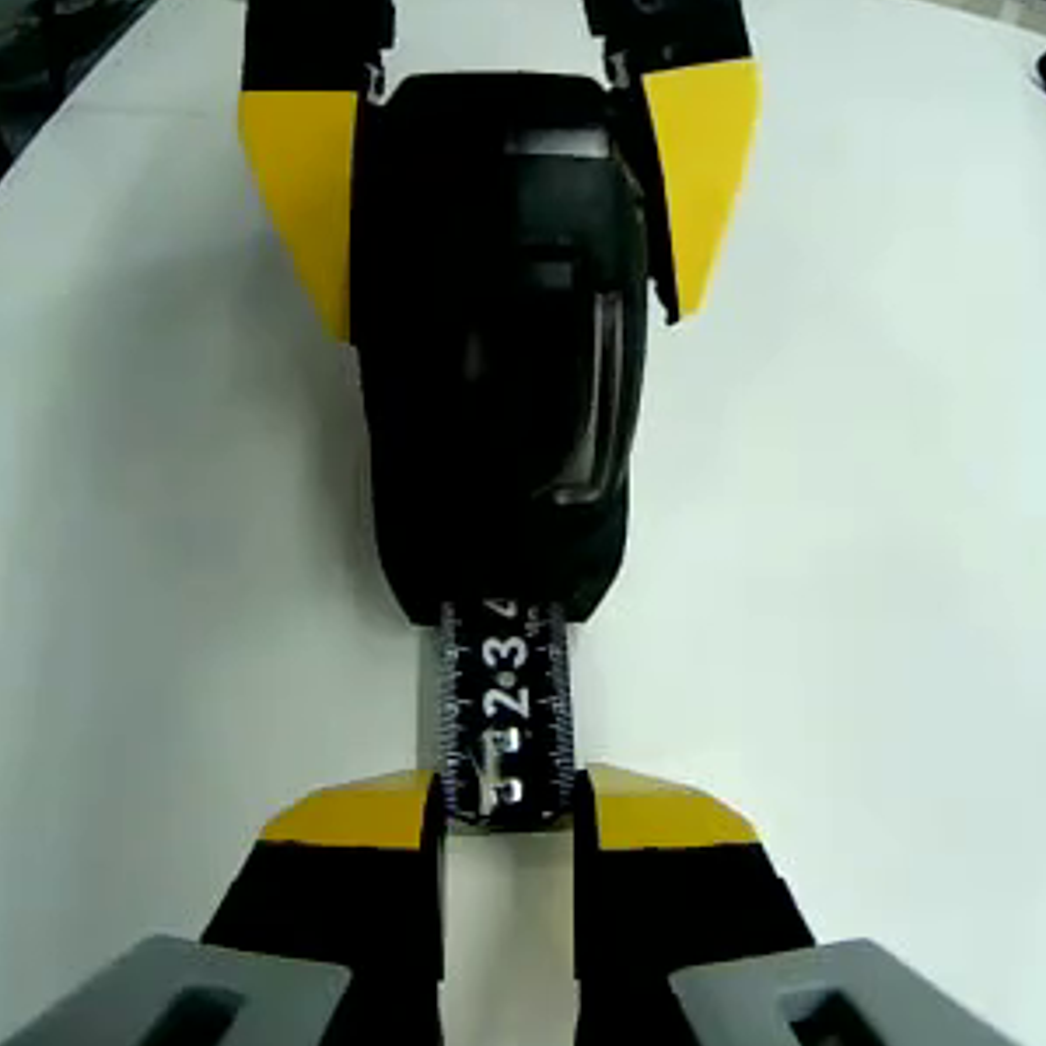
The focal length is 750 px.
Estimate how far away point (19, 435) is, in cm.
17.4
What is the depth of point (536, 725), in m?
0.121
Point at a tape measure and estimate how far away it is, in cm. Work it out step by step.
Location: (505, 652)
Edges: (442, 713), (568, 713)
Span in pixels = 568 - 442 = 126 px
Actual span ~ 2.2 cm
Distance = focal length * actual span / span in pixels = 750 * 2.2 / 126 = 13.1 cm
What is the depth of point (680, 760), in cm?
12.7
